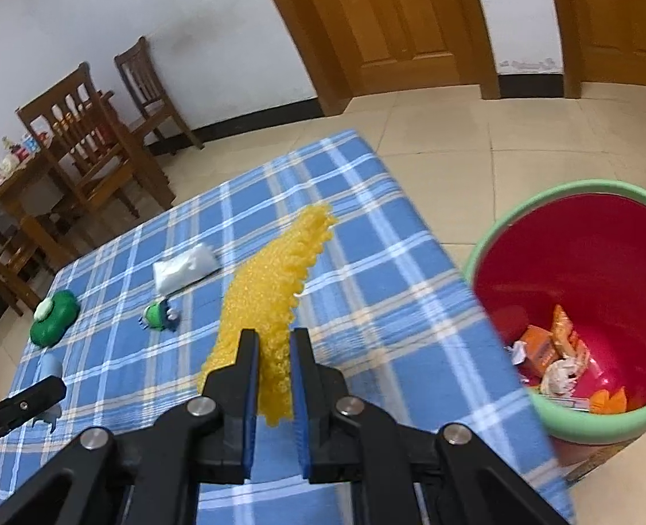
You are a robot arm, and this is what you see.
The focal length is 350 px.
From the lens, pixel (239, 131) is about 2.165 m away.
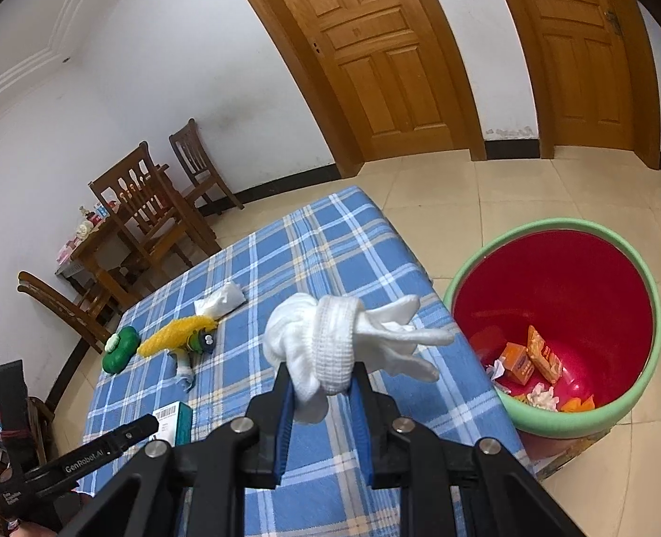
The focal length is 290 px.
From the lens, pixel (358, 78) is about 1.578 m away.
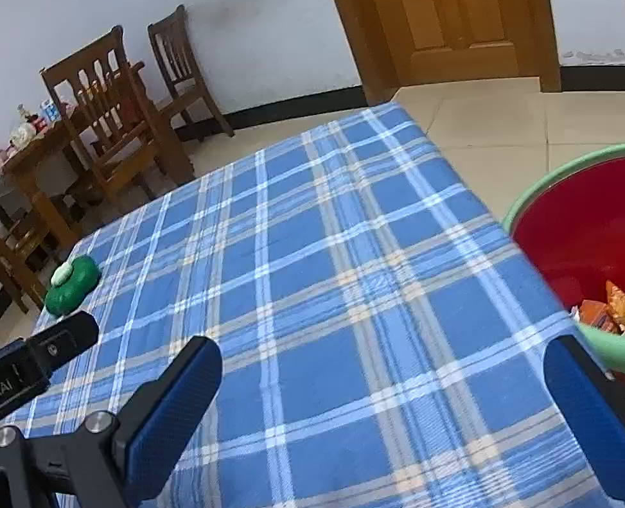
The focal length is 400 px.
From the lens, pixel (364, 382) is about 0.215 m away.
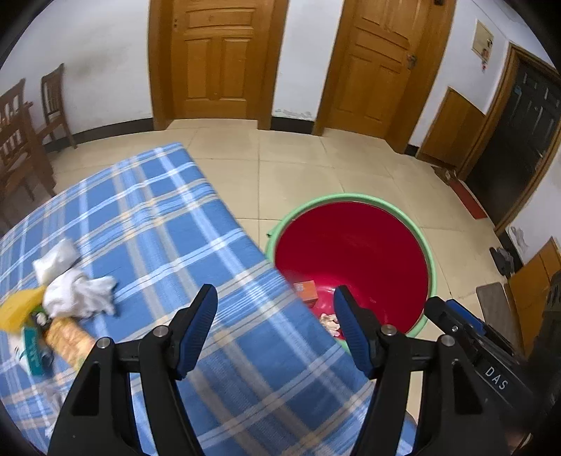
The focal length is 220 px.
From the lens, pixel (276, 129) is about 1.598 m away.
